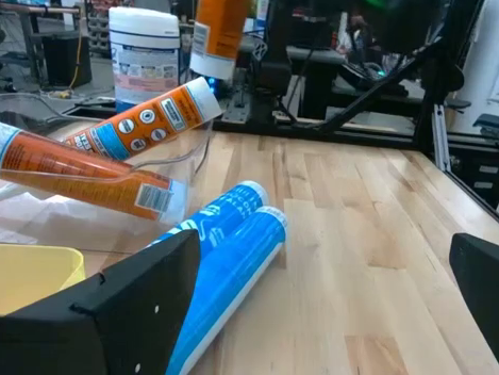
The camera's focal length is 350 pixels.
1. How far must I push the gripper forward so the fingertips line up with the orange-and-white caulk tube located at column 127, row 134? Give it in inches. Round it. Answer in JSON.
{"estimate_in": 10}
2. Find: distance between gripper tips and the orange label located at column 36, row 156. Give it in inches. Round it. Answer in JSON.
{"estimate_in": 12}
